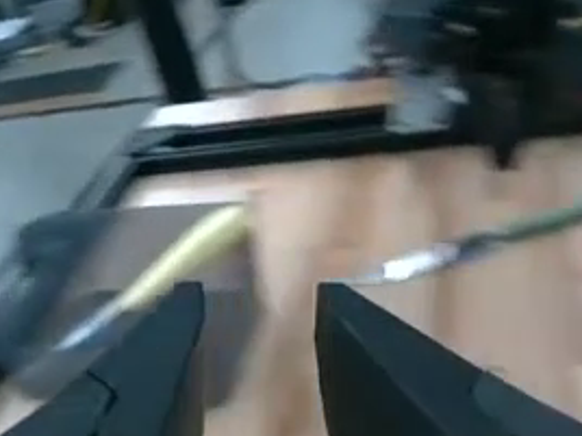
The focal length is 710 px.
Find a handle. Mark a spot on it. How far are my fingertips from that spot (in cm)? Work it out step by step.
Where the fingertips would meet: at (262, 311), depth ≈ 11.0 cm
Handle: at (218, 233), depth ≈ 49.1 cm
Ahead = object depth − fingertip depth = 49.1 − 11.0 = 38.1 cm
Right of the fingertips ≈ 0.4 cm
Down from the fingertips ≈ 1.2 cm
Total distance = √(ahead² + right² + down²) = √(38.1² + 0.4² + 1.2²) = 38.1 cm
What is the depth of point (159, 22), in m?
2.072
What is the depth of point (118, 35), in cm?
450.7
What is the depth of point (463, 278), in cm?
50.8
